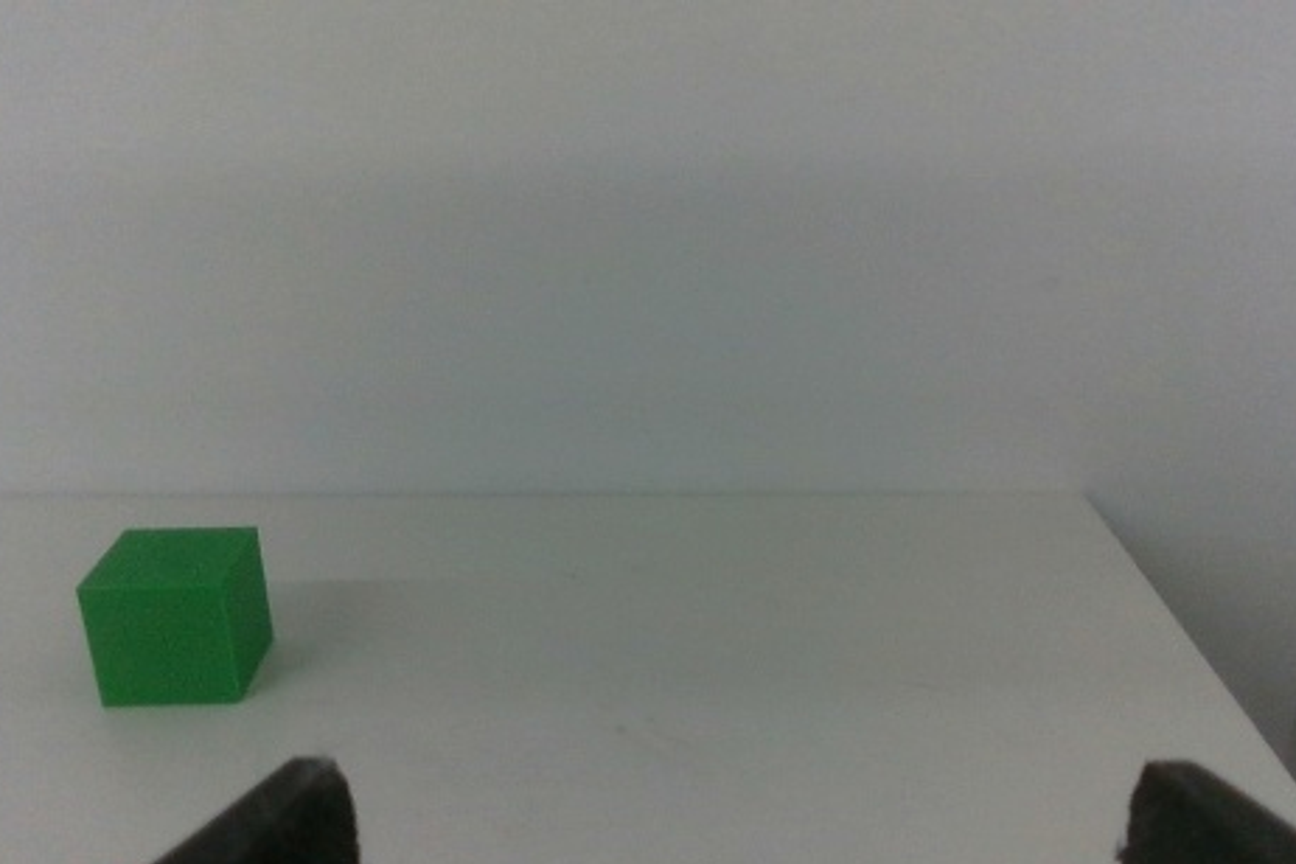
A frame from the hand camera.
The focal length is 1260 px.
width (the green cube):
0.069 metres
